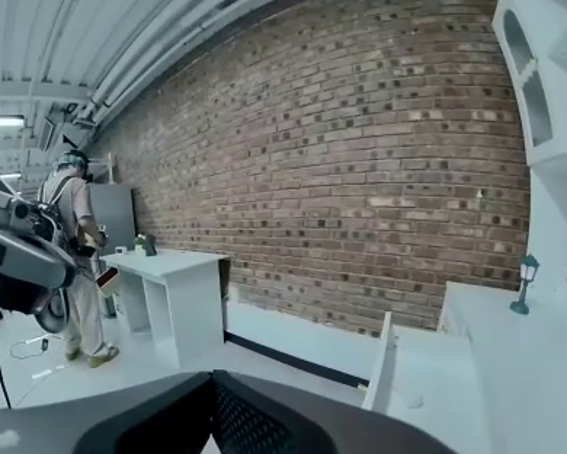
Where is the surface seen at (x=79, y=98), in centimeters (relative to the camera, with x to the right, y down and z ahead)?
(-235.6, -179.7, 185.1)

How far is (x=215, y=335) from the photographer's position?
151.0 cm

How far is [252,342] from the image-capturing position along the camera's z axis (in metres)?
1.55

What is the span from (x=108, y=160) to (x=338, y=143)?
290.1 centimetres

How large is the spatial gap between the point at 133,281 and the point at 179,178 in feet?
3.43

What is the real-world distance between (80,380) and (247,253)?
60.59 inches

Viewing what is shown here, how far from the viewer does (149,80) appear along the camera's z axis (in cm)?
188.6

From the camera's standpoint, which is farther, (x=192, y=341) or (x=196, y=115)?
(x=196, y=115)

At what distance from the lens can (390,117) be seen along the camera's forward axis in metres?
1.11

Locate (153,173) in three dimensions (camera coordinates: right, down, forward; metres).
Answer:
(-1.307, -0.605, 2.019)

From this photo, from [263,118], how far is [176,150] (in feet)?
3.00

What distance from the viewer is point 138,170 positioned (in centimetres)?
215.1

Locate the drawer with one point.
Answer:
(433,392)

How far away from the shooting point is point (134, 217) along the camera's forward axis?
7.477ft

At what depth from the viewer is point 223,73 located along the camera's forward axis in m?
1.51

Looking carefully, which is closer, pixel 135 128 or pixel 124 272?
pixel 124 272

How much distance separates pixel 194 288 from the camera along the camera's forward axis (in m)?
1.32

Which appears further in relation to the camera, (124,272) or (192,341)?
(124,272)
